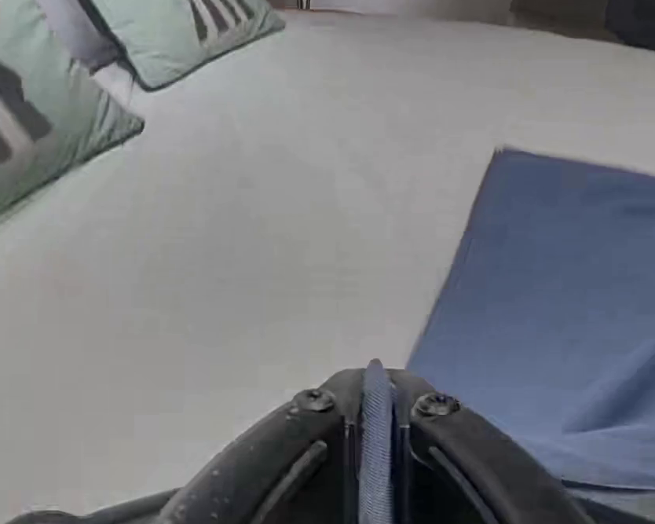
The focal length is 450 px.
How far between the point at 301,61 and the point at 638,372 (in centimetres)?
66.7

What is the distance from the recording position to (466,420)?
0.283 feet

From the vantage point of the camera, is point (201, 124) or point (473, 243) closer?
point (473, 243)

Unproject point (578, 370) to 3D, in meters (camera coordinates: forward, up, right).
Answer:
(0.216, -0.064, 0.134)

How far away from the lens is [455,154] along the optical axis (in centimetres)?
42.9

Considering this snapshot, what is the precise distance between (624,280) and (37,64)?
0.572 m

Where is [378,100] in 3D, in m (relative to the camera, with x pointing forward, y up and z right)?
(0.545, 0.207, 0.064)

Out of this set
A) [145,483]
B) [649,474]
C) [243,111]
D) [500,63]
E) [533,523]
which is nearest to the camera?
[533,523]

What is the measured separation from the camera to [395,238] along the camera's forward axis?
1.101 ft

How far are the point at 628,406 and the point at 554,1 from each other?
1684 mm

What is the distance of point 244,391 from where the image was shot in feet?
0.798

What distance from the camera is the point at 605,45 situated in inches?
32.22

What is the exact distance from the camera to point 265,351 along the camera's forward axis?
263 millimetres

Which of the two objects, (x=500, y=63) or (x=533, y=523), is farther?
(x=500, y=63)

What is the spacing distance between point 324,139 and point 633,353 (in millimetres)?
360

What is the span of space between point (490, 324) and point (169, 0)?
2.271 ft

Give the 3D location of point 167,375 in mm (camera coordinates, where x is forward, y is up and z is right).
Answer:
(252, -69, -94)

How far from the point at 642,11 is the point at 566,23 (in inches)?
46.21

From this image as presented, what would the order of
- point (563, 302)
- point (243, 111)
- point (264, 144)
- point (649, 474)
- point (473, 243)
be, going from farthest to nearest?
point (243, 111) > point (264, 144) > point (473, 243) > point (563, 302) > point (649, 474)

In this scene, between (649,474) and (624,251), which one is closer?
(649,474)

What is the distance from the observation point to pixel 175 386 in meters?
0.246

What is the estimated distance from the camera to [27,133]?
36.5 cm

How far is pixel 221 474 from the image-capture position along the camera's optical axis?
7.4 centimetres
